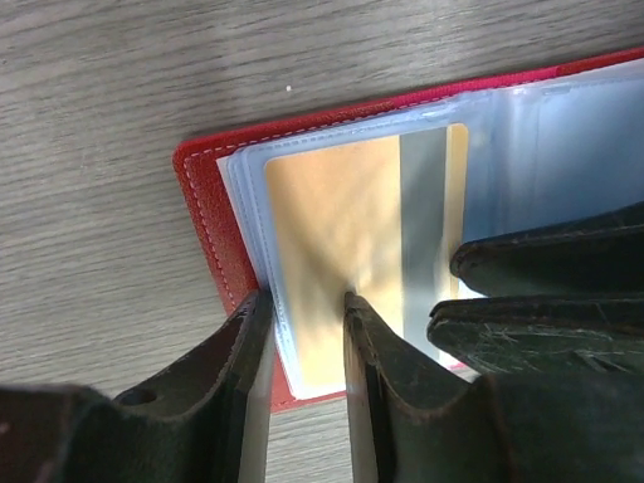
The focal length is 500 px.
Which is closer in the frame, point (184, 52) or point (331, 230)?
point (184, 52)

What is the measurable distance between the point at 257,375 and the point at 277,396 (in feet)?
0.282

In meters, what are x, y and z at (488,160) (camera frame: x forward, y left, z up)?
(0.139, -0.047, 0.023)

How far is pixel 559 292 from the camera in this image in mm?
134

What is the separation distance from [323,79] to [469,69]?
38 millimetres

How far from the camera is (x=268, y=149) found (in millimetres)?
127

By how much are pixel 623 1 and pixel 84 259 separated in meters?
0.159

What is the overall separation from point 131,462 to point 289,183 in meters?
0.098

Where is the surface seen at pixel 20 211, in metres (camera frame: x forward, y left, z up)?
(0.129, 0.080, 0.008)

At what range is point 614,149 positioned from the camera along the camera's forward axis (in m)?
0.141

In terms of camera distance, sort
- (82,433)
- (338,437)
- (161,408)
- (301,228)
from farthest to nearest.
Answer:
(338,437) → (301,228) → (161,408) → (82,433)

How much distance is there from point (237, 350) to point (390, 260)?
6.7cm

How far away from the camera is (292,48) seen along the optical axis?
11.9 cm

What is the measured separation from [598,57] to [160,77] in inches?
4.44

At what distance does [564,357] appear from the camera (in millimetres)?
110

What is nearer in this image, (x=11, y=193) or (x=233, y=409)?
(x=233, y=409)

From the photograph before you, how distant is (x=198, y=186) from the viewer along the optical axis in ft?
0.433

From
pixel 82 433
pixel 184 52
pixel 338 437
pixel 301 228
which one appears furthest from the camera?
pixel 338 437

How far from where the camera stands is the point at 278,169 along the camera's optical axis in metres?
0.130

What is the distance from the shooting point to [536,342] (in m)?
0.111

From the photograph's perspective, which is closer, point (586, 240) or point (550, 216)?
point (586, 240)

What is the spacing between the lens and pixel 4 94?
115mm

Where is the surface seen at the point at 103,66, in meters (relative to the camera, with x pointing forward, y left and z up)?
(0.115, 0.051, 0.041)
